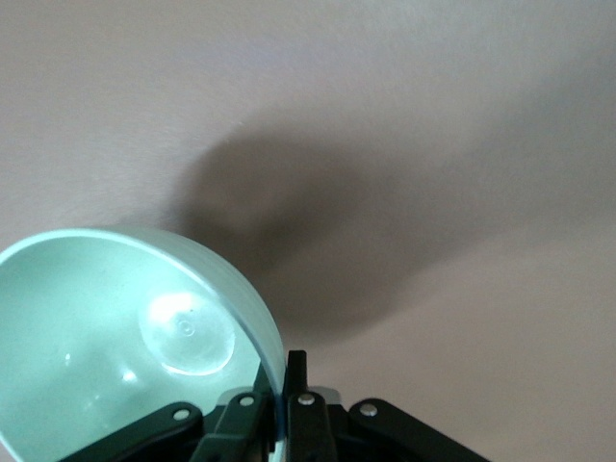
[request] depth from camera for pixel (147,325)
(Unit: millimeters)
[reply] I'd say 187 millimeters.
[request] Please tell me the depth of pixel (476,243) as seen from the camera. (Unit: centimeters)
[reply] I'd estimate 19.9 centimeters.
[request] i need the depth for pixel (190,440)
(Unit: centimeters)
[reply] The depth is 10.5 centimeters.
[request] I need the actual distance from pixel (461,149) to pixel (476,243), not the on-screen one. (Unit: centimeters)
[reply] I'd say 5.2 centimeters.
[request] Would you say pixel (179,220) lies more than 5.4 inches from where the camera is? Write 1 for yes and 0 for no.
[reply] 1
